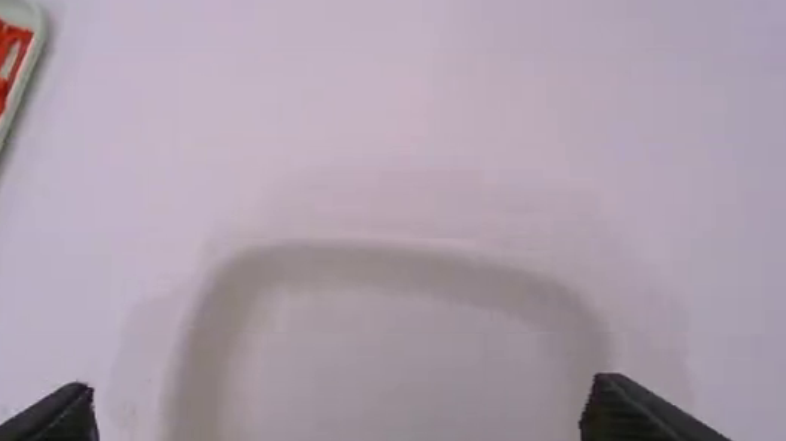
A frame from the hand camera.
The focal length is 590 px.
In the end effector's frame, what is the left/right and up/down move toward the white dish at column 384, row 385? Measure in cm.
right by 1.9 and down by 12.8
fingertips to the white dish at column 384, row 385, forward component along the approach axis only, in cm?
14.0
